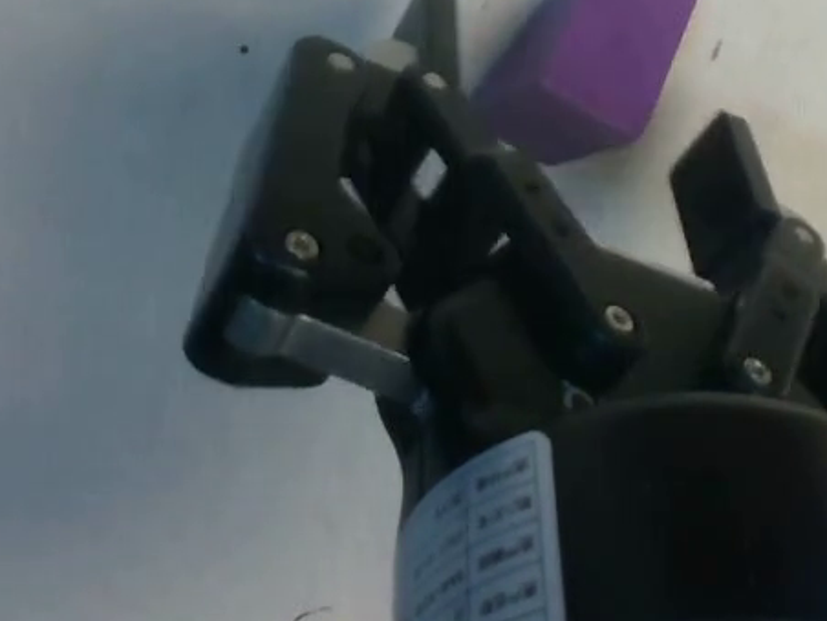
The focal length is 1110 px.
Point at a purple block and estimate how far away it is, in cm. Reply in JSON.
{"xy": [575, 87], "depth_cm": 23.4}
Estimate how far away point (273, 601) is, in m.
0.39
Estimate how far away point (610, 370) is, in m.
0.14
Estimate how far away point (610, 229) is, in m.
0.29
